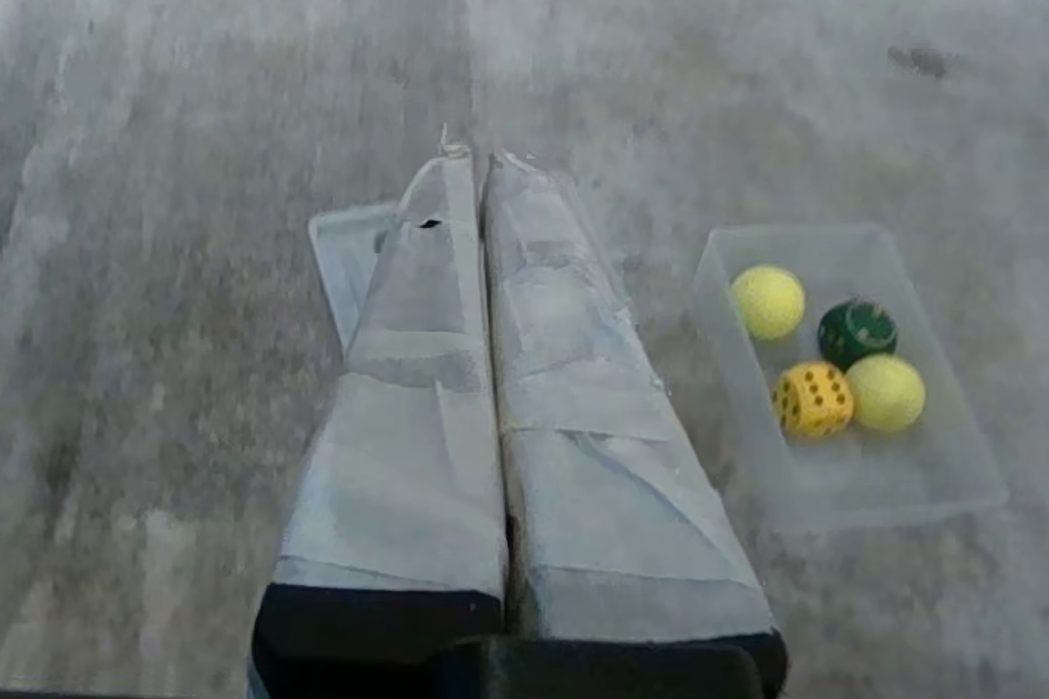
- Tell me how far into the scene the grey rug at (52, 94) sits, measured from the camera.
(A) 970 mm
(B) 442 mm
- (A) 970 mm
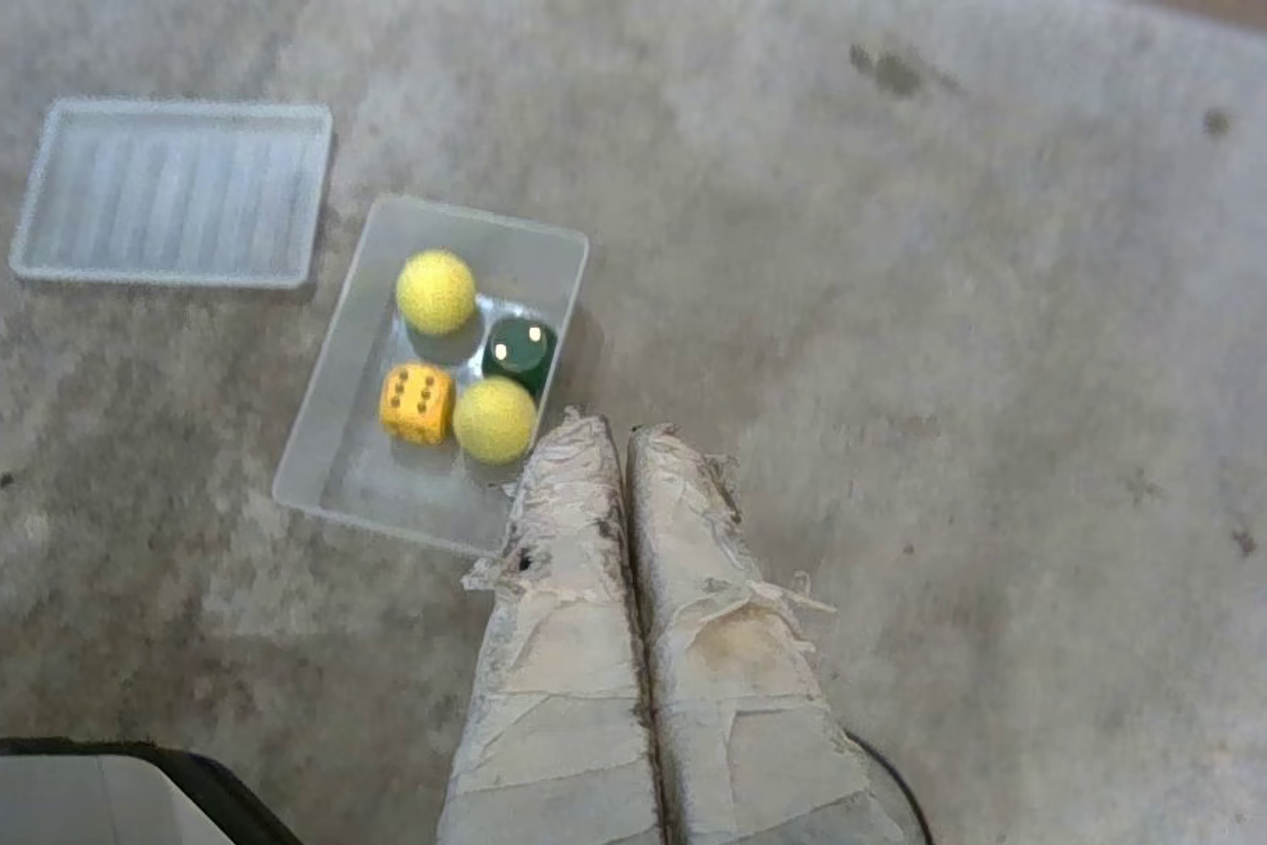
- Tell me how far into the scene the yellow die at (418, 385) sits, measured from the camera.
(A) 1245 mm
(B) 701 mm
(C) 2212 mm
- (B) 701 mm
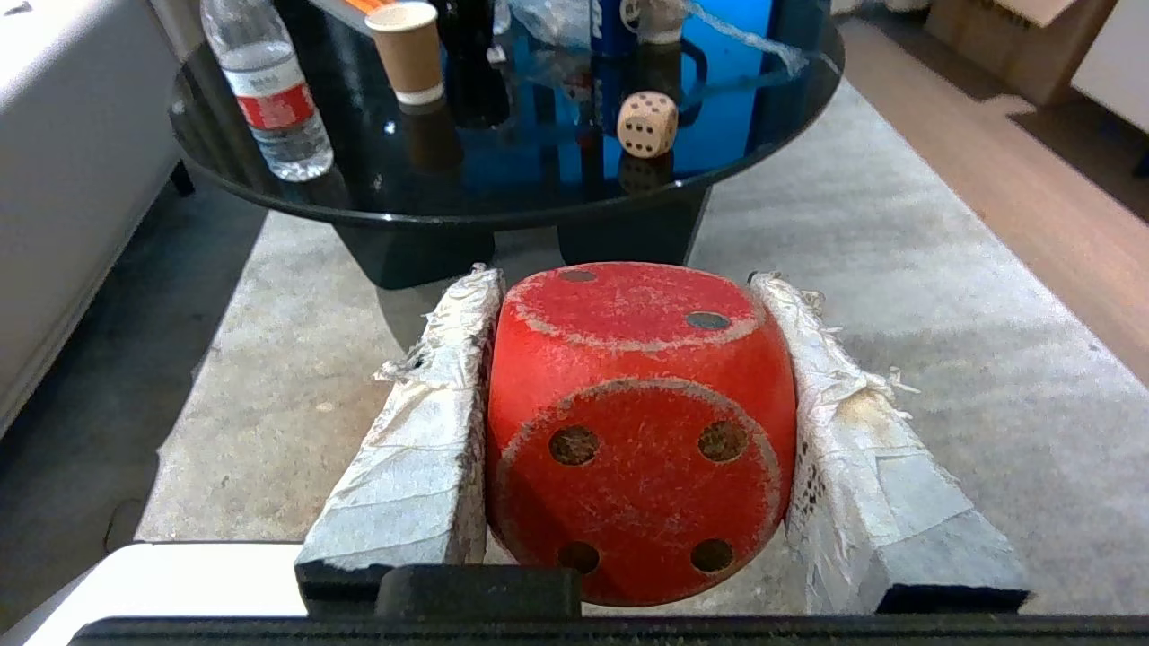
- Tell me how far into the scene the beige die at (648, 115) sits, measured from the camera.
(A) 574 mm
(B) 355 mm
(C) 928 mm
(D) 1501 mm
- (A) 574 mm
